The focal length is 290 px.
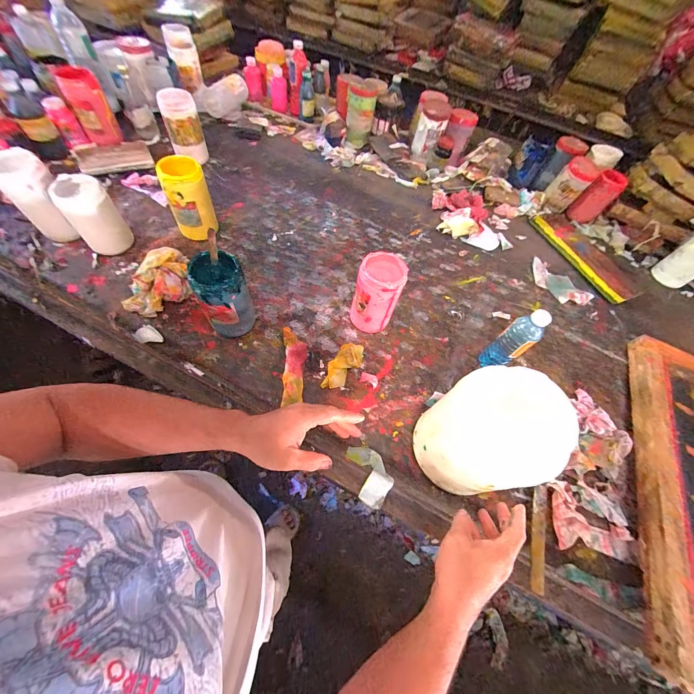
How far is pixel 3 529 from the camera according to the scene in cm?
20.1

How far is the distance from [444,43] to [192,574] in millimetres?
2050

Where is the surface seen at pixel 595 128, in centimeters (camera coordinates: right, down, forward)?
(107.3, -94.2, 126.0)

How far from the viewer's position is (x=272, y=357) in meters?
0.63

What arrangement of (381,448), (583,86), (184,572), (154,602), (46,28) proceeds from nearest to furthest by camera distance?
1. (154,602)
2. (184,572)
3. (381,448)
4. (46,28)
5. (583,86)

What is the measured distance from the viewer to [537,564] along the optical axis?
0.46 metres

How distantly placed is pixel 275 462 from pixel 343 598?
1.15 meters

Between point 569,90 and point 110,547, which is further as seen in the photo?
point 569,90

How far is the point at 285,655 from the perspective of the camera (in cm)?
107.5

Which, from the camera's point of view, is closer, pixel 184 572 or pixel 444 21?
pixel 184 572

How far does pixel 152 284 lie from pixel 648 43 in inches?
74.83

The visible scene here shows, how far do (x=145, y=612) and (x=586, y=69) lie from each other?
2027mm

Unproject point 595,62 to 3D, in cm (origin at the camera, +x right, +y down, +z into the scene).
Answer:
(100.5, -115.0, 118.2)

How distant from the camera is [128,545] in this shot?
26.6cm

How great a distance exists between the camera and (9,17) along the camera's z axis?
81.8cm

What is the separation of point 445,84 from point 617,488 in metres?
1.65

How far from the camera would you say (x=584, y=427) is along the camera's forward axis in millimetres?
578

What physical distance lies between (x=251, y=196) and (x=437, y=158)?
0.64 m

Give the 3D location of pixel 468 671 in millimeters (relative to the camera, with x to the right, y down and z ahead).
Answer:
(491, 1315, 1185)

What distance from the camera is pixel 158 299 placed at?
0.63 meters

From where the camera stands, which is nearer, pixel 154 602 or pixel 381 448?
pixel 154 602

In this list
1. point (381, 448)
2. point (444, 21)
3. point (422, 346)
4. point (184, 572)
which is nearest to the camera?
point (184, 572)

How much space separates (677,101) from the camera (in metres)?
1.11
